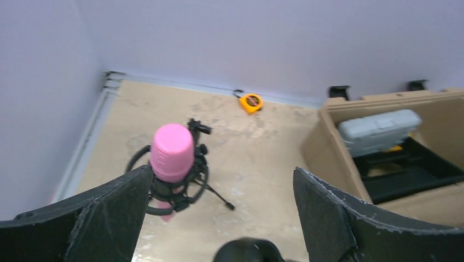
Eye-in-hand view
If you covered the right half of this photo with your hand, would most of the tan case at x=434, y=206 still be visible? No.
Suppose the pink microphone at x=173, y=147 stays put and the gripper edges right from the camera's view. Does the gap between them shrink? No.
